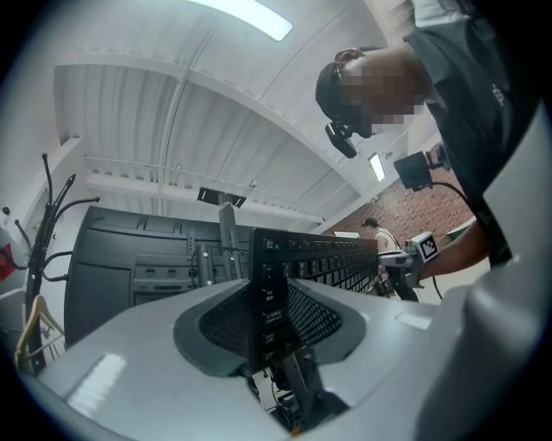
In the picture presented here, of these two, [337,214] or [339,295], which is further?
[337,214]

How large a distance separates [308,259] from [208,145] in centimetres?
173.2

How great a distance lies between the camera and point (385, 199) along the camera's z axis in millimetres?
3007

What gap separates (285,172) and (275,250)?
2.158 m

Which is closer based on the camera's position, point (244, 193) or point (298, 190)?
point (244, 193)

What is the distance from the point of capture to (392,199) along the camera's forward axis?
9.479ft

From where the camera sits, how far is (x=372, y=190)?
324.4cm

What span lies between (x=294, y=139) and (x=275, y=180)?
757mm

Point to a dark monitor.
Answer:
(129, 267)

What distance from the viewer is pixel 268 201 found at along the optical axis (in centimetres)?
263.8

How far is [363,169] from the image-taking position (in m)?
2.545

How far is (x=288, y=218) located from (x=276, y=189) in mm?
991

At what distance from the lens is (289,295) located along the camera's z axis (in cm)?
11.0

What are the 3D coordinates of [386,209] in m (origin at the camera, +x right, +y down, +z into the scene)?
(3.164, -0.274, 2.955)

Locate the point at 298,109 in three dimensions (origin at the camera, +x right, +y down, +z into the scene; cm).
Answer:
(30.4, -131.2, 126.6)

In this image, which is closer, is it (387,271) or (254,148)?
(387,271)

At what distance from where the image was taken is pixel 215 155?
58.41 inches

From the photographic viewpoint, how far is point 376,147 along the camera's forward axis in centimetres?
205.7
